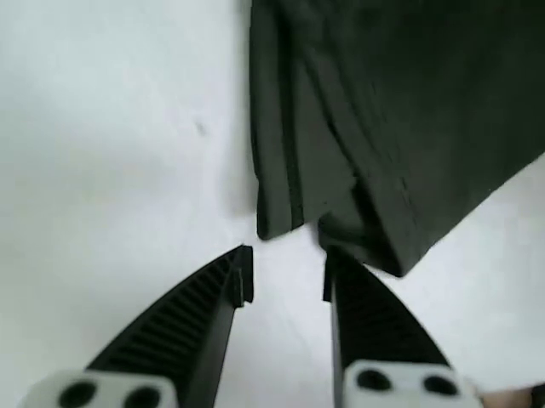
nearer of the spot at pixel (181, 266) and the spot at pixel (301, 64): spot at pixel (301, 64)
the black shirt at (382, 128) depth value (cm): 17
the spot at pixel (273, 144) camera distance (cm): 19
